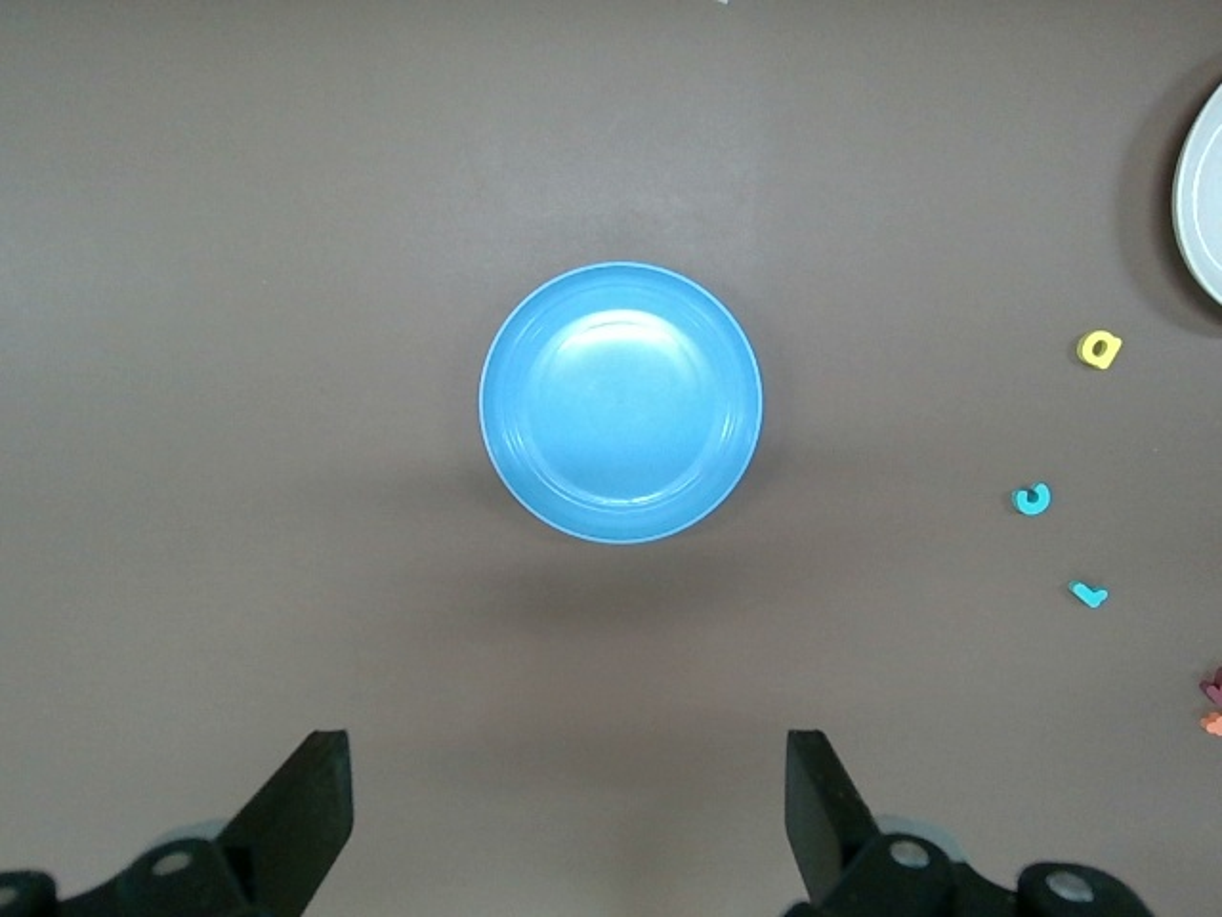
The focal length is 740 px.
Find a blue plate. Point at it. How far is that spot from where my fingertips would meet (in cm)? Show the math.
Where the fingertips would meet: at (570, 746), depth ~ 16.4 cm
Blue plate: at (621, 400), depth ~ 53.9 cm
Ahead = object depth - fingertip depth = 53.9 - 16.4 = 37.5 cm
Right of the fingertips ~ 1.4 cm
Down from the fingertips ~ -11.1 cm
Distance = sqrt(ahead**2 + right**2 + down**2) = sqrt(37.5**2 + 1.4**2 + (-11.1)**2) = 39.1 cm
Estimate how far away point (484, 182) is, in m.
0.513
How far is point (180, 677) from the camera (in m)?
0.590
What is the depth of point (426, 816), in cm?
61.2
